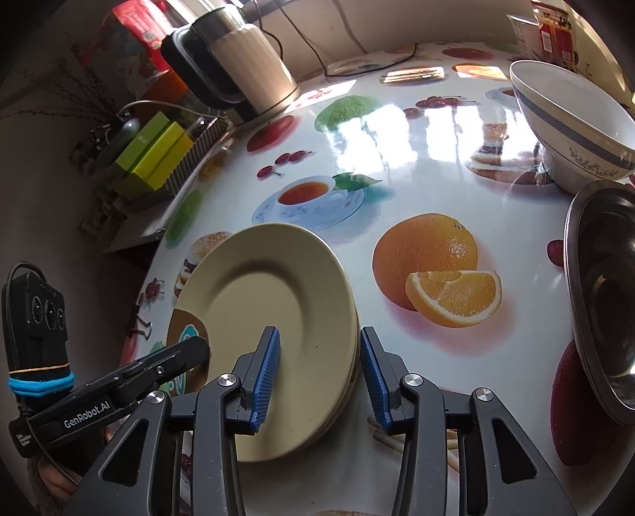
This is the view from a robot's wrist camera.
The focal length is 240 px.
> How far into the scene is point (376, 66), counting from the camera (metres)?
0.304
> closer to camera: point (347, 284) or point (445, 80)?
point (347, 284)
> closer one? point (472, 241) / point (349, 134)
point (472, 241)
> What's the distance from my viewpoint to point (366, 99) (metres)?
0.249
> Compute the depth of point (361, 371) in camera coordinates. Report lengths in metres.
0.121
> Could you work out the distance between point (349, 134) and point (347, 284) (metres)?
0.186
